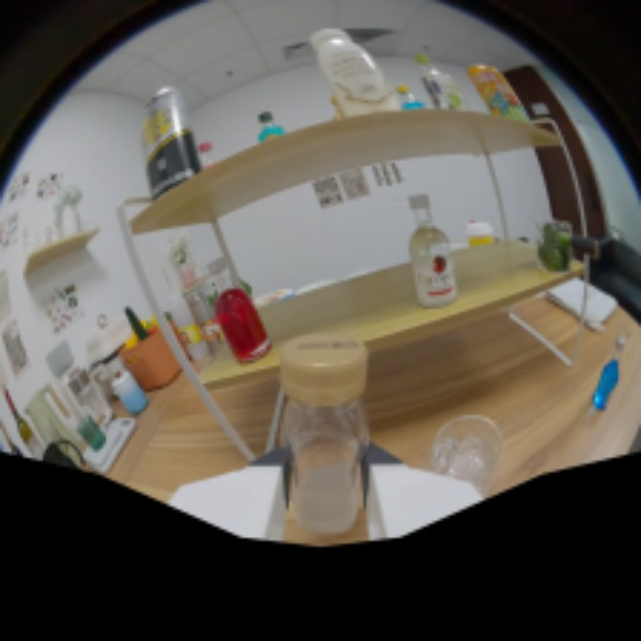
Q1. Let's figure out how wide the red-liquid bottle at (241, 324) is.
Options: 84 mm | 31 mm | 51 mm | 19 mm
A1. 31 mm

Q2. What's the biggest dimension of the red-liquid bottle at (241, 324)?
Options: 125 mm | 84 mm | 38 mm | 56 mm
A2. 84 mm

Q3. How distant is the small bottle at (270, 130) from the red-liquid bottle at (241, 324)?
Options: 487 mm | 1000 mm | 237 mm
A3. 237 mm

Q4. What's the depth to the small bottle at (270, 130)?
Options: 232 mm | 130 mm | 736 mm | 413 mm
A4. 232 mm

